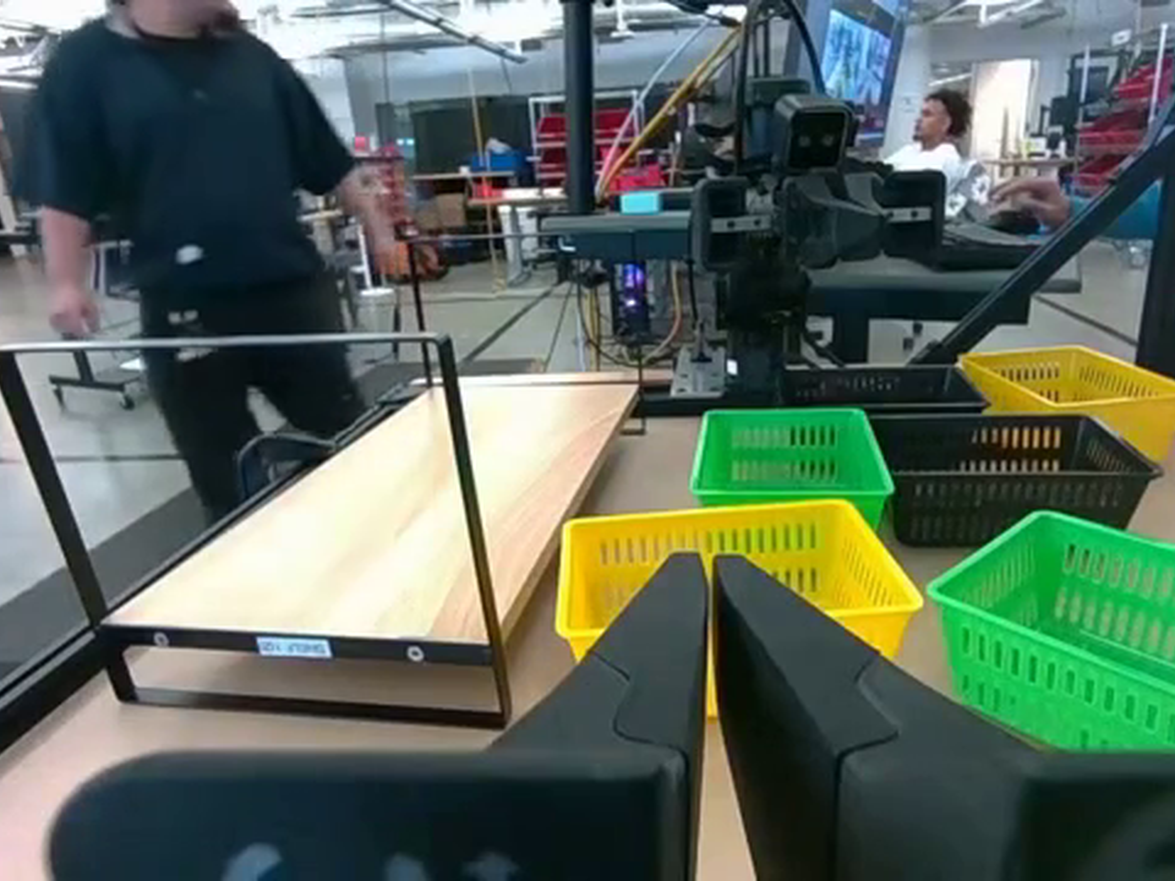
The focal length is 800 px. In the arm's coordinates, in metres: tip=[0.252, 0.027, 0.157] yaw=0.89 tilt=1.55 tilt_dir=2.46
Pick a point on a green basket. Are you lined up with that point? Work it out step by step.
Green basket: at (1132, 644)
Where the gripper would land, going straight down: below the picture
Gap right in the picture ≈ 0.247 m
Gap up in the picture ≈ 0.270 m
Picture right, in the arm's axes = (cos(yaw), sin(yaw)) = (cos(0.89), sin(0.89)) = (0.629, 0.777)
Picture up, in the arm's axes = (-sin(yaw), cos(yaw)) = (-0.777, 0.629)
Move = gap right · picture right + gap up · picture up = 0.247 · (0.629, 0.777) + 0.270 · (-0.777, 0.629) = (-0.054, 0.362) m
Target = tip + move = (0.252, 0.027) + (-0.054, 0.362) = (0.198, 0.389) m
Distance to move = √((-0.054)² + 0.362²) = 0.366 m
Lined up (within 0.02 m)? 0.366 ≥ 0.02, so no
